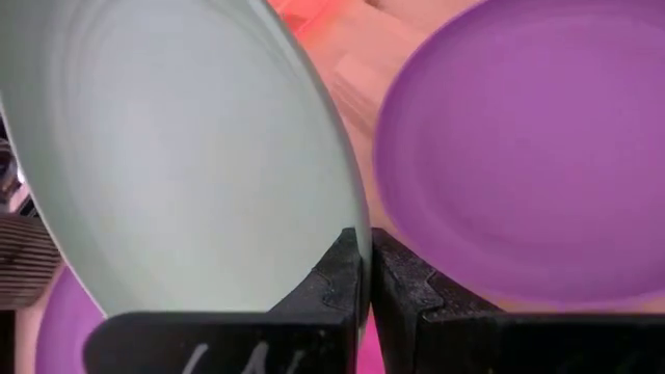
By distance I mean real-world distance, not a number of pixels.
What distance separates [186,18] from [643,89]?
227 millimetres

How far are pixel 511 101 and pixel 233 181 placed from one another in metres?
0.181

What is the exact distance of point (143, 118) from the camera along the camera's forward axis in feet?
0.494

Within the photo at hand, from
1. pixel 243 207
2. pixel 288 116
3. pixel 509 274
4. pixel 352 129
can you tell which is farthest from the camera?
pixel 352 129

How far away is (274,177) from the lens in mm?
122

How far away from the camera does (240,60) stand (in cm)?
10.9

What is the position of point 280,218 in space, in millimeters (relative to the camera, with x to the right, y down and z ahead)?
(-21, 11, 127)

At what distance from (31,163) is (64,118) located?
0.030m

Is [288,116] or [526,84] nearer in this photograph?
[288,116]

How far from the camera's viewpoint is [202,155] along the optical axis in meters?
0.142

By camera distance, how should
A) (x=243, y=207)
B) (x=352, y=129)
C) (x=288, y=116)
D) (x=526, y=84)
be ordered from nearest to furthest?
(x=288, y=116)
(x=243, y=207)
(x=526, y=84)
(x=352, y=129)

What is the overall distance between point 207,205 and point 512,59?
0.698 ft

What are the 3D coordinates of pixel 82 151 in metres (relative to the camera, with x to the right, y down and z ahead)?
(-0.131, -0.020, 0.172)

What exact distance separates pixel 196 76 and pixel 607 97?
21.5cm

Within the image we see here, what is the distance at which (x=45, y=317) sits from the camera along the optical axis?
0.396m

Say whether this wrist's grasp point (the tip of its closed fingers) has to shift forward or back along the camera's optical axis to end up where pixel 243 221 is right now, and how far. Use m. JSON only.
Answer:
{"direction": "forward", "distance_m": 0.031}

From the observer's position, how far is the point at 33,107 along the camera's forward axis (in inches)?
6.35

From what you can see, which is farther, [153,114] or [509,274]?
[509,274]

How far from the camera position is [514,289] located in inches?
6.49

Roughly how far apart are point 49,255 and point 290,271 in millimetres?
512

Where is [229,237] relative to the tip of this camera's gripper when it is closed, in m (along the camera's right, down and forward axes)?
(-0.057, 0.002, 0.039)

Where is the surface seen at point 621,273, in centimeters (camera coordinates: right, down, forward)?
(13.0, 3.8, 15.1)

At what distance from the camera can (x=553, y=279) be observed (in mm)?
165

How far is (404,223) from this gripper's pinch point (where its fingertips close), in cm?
10.2

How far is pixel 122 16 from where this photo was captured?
0.127m

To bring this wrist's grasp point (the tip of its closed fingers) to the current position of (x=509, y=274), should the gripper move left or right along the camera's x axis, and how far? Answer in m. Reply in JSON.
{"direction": "right", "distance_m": 0.080}

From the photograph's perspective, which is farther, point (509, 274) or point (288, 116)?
point (509, 274)
